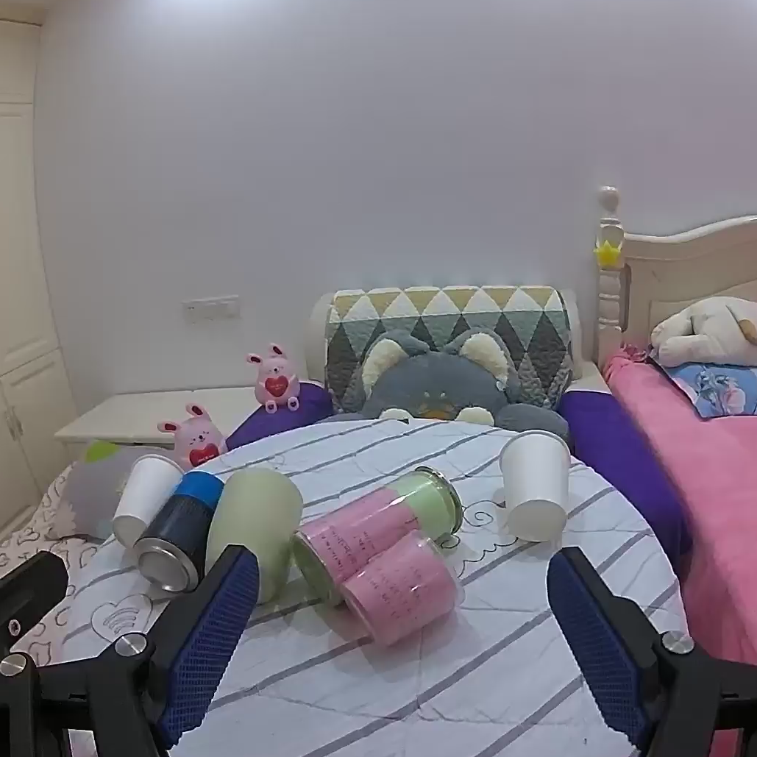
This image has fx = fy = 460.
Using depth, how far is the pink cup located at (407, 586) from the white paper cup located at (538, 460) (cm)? 17.7
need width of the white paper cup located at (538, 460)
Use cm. 5.6
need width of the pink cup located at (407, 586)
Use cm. 6.6
